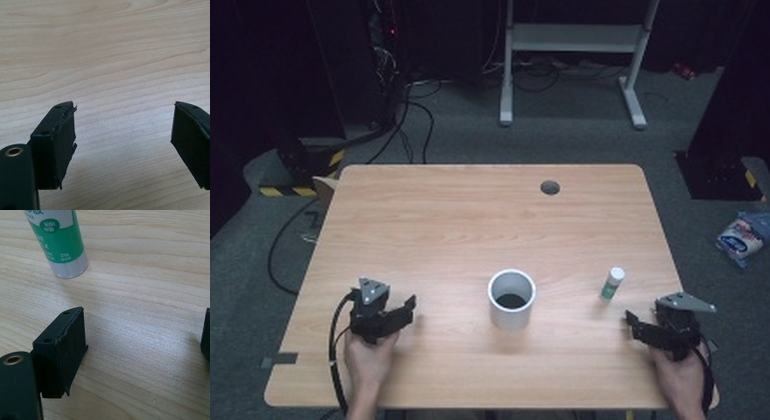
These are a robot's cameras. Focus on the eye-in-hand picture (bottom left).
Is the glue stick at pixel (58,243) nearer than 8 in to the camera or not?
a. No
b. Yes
b
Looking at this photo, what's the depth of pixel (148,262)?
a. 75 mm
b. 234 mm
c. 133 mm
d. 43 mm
c
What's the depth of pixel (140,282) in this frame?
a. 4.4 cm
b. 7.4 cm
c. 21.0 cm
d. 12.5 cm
d
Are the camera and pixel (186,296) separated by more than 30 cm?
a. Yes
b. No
b
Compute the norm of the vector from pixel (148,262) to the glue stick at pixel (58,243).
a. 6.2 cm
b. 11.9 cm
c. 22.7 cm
a
